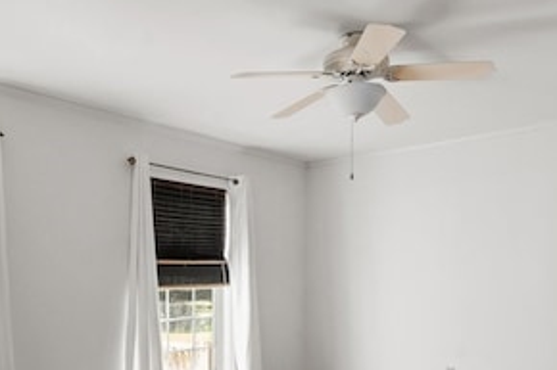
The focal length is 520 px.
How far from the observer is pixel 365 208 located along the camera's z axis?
5524 millimetres

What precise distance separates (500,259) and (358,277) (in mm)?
1437

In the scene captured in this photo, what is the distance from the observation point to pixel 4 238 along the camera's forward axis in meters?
3.31

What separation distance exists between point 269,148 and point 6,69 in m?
2.61

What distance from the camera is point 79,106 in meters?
4.02

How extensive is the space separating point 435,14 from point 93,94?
233cm

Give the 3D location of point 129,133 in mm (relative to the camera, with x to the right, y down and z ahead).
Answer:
(-1215, -389, 4339)

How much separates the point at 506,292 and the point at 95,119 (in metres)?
3.71

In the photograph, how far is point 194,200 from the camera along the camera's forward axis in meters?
4.84

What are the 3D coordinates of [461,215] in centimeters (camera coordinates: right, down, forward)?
(168, 32, 488)

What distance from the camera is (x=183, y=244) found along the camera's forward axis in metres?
4.64

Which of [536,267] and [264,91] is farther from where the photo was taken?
[536,267]

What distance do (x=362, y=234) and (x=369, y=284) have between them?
0.53 metres

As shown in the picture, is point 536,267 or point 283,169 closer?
point 536,267

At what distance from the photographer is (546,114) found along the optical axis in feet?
14.0

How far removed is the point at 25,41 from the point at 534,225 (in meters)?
3.99

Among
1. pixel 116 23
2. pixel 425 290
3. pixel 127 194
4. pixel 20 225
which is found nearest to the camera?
pixel 116 23

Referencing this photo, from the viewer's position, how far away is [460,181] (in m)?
4.94

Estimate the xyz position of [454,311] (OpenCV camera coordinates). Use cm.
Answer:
(163, 120, 479)

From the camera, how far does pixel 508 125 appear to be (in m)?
4.56

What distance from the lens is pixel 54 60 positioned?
3.20 metres

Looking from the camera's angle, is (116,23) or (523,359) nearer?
(116,23)

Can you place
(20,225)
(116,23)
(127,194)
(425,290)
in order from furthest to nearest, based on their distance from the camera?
(425,290)
(127,194)
(20,225)
(116,23)
